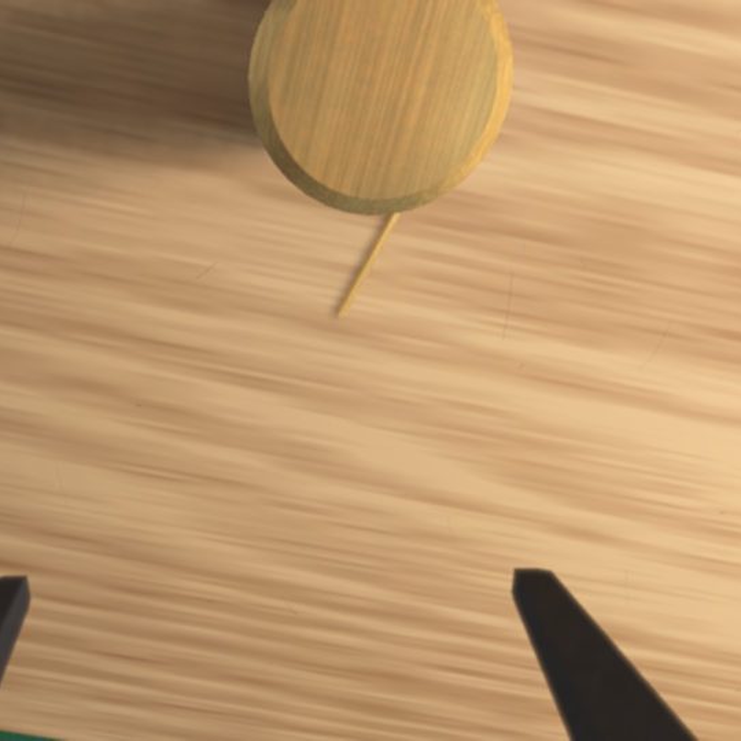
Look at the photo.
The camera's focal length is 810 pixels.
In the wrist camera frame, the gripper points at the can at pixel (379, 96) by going up.
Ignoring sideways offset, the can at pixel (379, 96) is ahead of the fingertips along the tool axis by 83 mm.
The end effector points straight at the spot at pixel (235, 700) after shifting 16 mm to the left and 229 mm down.
